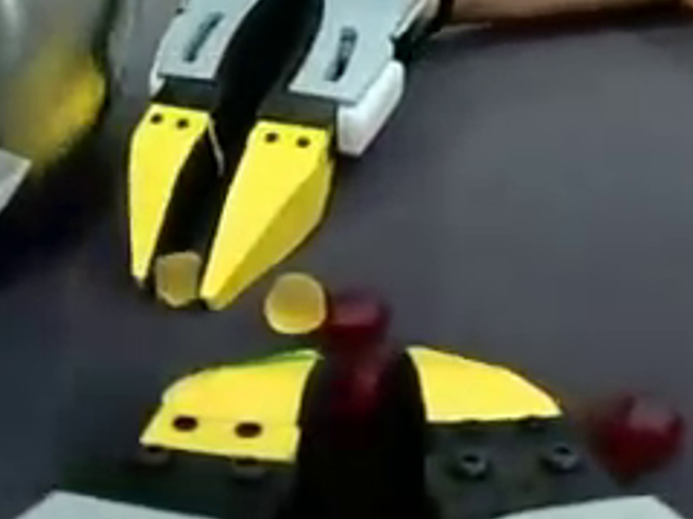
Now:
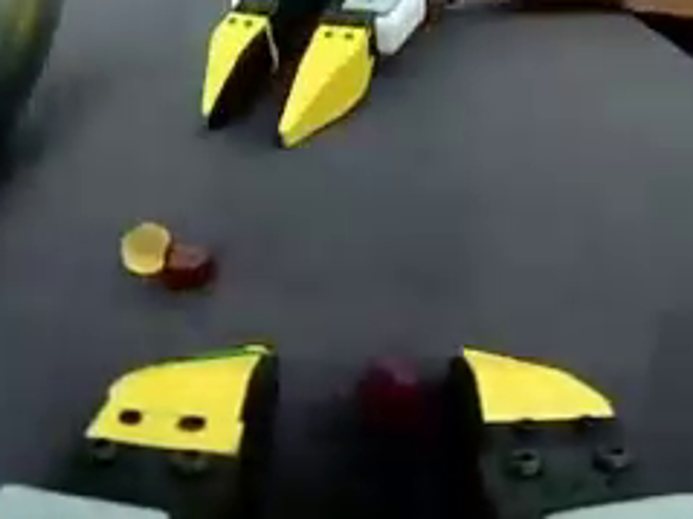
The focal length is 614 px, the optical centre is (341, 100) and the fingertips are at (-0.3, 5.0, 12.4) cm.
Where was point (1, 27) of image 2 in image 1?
[82, 44]
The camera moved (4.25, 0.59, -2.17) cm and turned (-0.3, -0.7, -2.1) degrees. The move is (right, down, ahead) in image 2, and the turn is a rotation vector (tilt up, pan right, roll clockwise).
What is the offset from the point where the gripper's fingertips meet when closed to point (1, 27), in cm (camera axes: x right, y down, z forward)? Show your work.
In image 1: (82, 44)
Lens distortion: too large to triangulate
Depth by eye ≈ 17.3 cm
Right of the camera ≈ -10.8 cm
Down from the camera ≈ -2.3 cm
Offset = (right, down, depth) - fingertips = (-10.8, -2.3, 17.3) - (-0.3, 5.0, 12.4) = (-10.5, -7.3, 4.9) cm
Between the fingers? no
